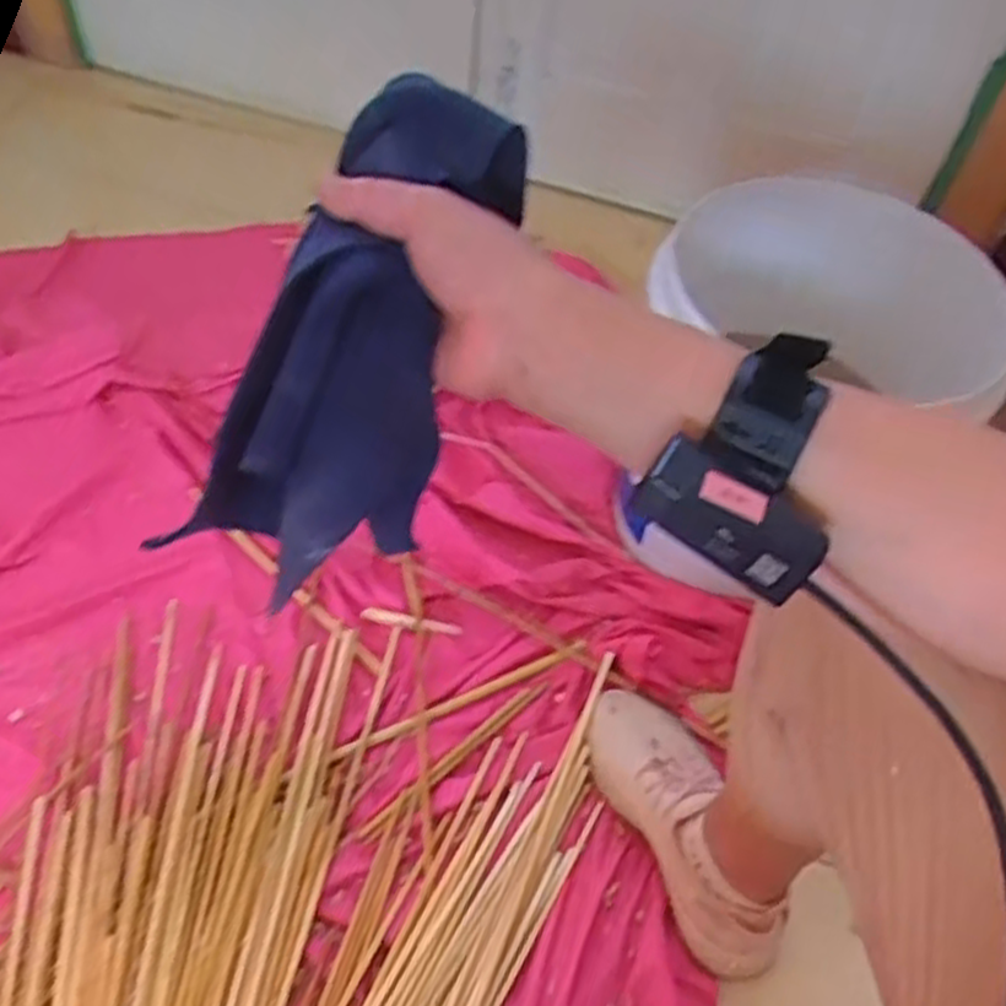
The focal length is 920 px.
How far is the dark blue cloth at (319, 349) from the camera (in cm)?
41.0
